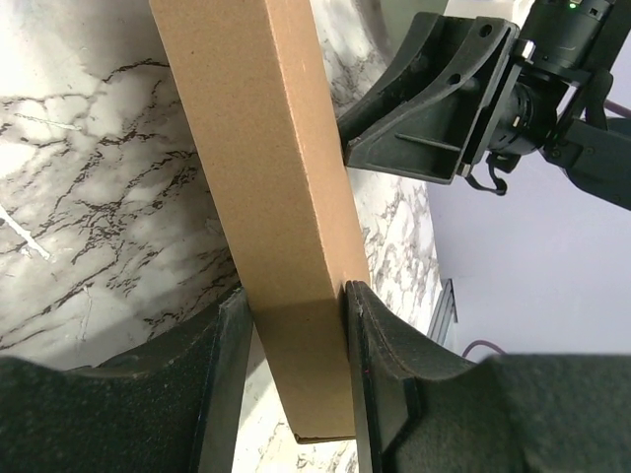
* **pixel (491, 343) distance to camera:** 28.3 inches
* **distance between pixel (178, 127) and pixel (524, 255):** 24.7 inches
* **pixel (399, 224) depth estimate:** 18.0 inches
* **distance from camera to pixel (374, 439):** 3.3 inches
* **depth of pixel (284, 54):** 4.4 inches
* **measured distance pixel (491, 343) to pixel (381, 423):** 28.7 inches
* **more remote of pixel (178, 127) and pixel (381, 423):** Pixel (178, 127)
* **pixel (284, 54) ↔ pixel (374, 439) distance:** 4.1 inches
